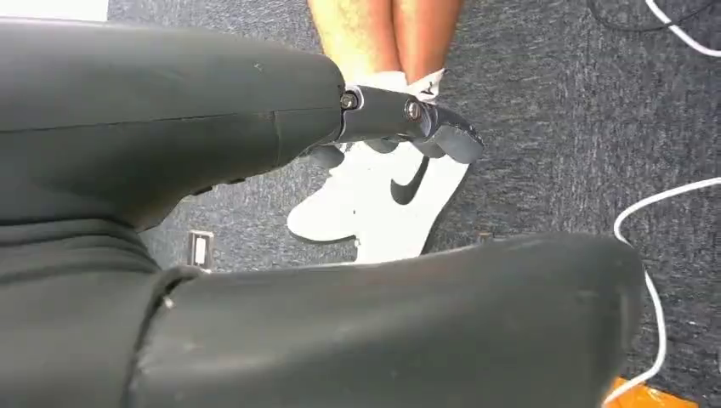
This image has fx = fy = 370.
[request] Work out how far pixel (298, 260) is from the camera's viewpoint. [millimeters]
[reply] 773
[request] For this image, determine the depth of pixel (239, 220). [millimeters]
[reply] 869
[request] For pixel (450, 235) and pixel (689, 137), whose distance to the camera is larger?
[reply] pixel (450, 235)
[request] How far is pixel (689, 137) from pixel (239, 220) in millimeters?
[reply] 804
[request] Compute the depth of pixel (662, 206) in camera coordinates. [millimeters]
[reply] 414
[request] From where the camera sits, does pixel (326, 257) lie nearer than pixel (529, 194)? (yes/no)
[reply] No
